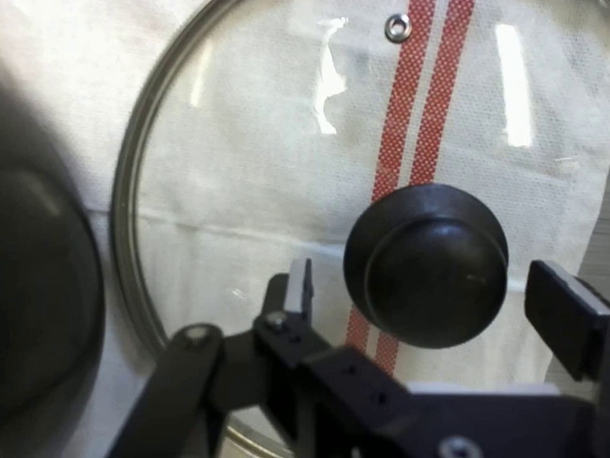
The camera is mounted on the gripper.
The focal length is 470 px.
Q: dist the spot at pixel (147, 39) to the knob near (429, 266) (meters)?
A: Straight line: 0.140 m.
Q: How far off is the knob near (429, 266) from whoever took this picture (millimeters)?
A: It's roughly 142 mm from the lens.
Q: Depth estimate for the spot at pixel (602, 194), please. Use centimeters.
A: Depth: 18.8 cm.
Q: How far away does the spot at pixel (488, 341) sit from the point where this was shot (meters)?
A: That's 0.207 m.
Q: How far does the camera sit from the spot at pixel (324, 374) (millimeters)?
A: 91 mm.
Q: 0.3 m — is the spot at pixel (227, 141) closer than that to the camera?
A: Yes.
